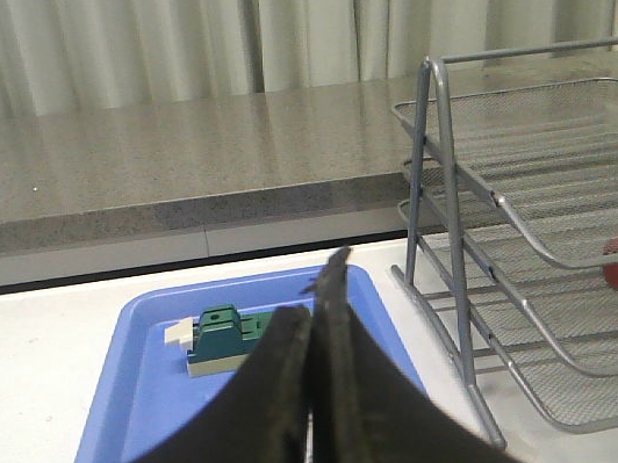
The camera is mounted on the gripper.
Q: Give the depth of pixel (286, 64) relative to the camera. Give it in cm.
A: Roughly 123.1 centimetres from the viewpoint.
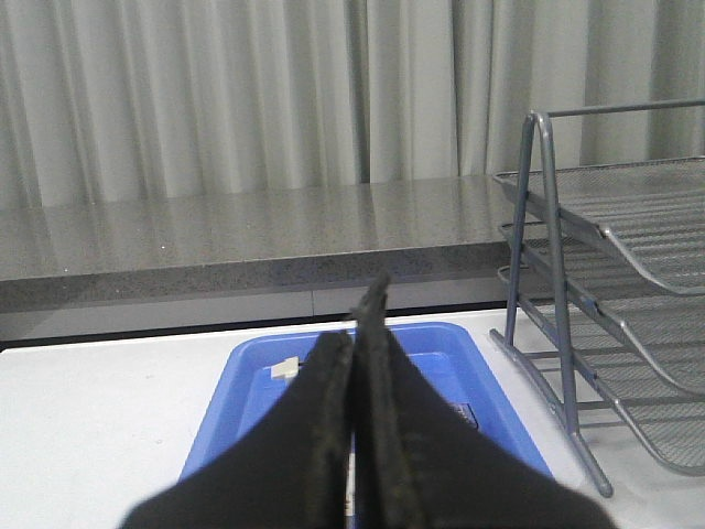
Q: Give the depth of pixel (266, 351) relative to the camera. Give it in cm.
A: Roughly 61.1 centimetres from the viewpoint.
